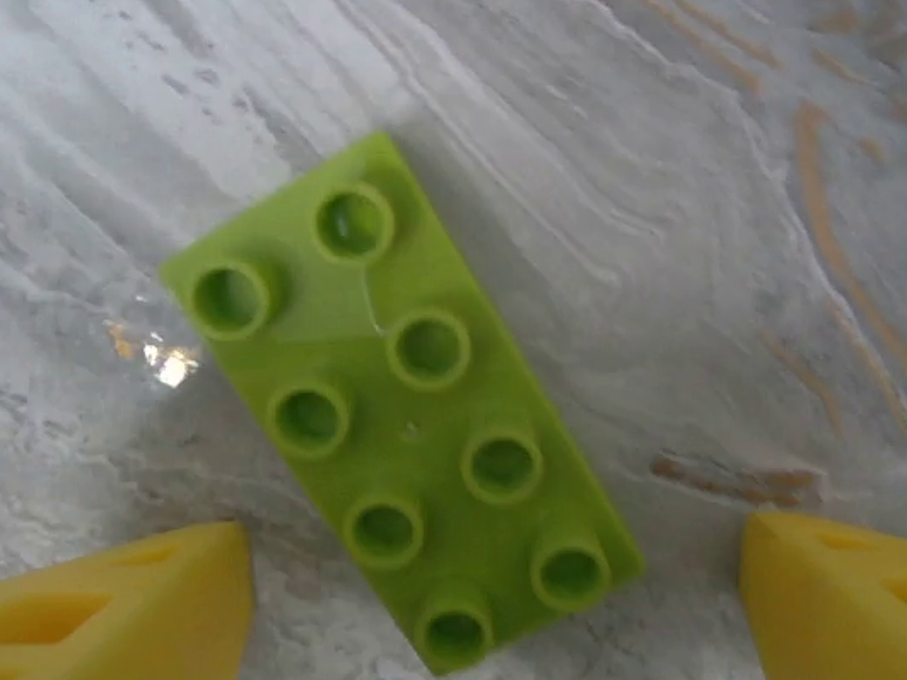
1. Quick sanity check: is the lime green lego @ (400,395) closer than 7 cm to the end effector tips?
Yes
